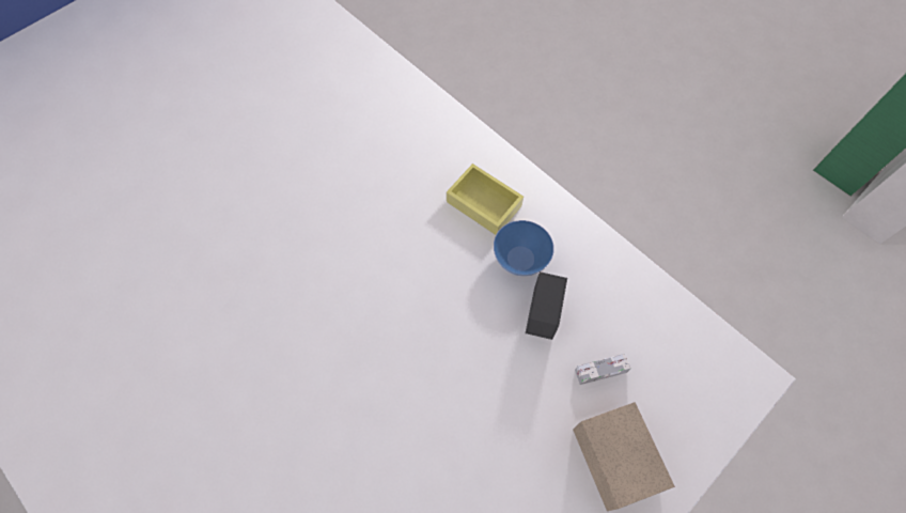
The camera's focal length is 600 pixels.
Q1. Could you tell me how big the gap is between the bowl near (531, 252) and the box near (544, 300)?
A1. 0.3 inches

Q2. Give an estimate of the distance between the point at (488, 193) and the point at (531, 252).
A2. 5.0 inches

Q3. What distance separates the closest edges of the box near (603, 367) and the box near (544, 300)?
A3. 2.1 inches

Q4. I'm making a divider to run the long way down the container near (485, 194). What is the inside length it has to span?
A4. 3.7 inches

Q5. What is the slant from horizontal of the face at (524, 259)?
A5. 0°

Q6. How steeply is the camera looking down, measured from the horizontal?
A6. 64°

